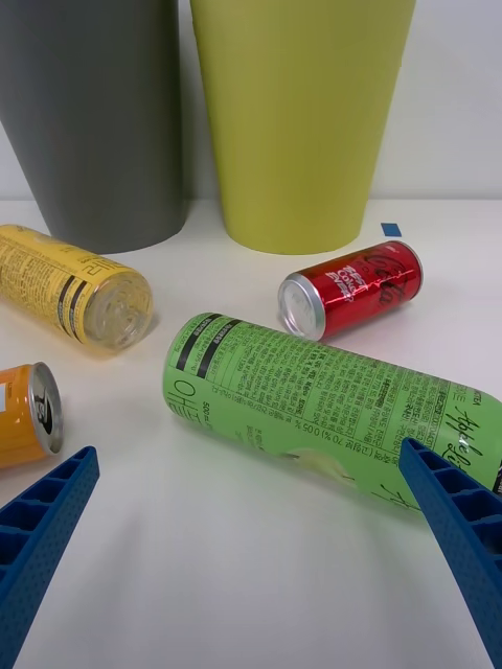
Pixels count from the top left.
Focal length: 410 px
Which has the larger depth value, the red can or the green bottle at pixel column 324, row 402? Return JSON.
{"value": "red can"}
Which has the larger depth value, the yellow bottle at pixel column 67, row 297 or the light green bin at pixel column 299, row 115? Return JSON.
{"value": "light green bin"}
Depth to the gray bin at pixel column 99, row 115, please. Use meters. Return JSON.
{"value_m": 0.350}
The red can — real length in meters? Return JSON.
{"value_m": 0.116}
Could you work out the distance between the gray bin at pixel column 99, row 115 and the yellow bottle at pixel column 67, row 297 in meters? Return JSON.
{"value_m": 0.183}
